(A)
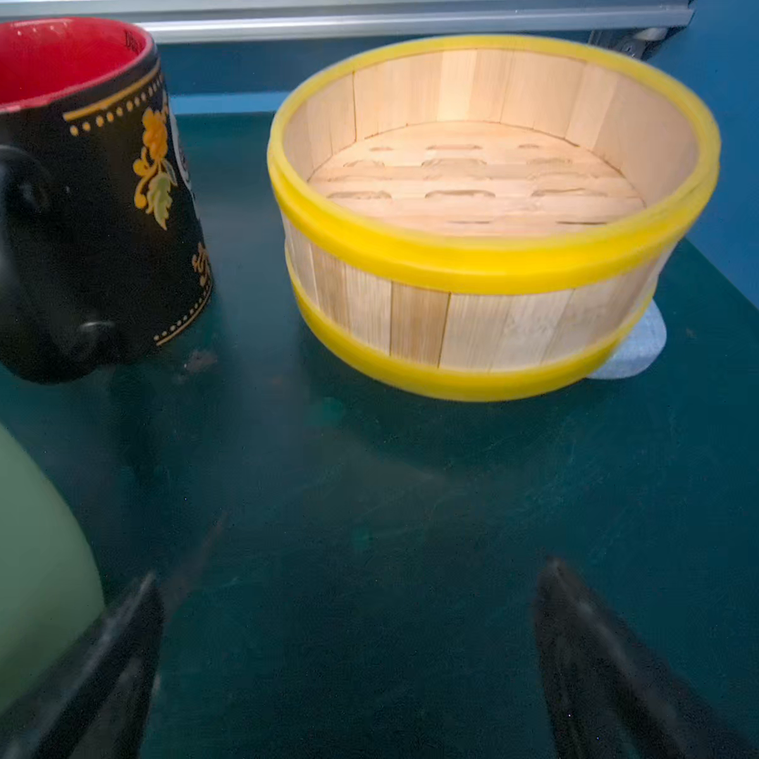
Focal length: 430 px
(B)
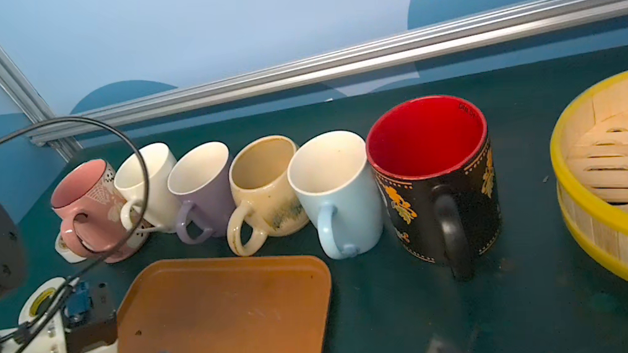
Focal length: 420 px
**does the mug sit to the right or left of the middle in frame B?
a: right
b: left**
a: right

